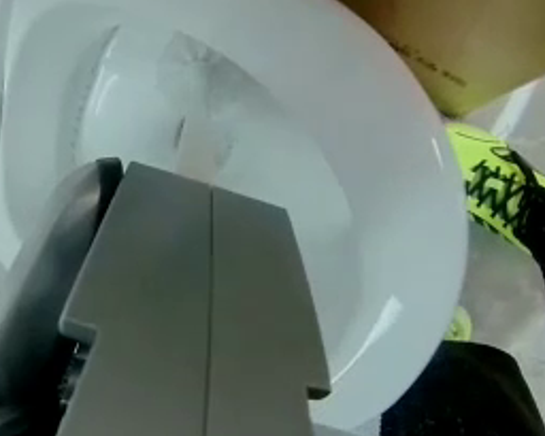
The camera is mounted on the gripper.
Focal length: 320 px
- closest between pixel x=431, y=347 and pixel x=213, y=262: pixel x=213, y=262
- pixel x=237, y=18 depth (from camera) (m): 0.163
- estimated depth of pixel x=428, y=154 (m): 0.150
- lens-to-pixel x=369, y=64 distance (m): 0.150
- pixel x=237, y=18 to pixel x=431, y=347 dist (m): 0.193
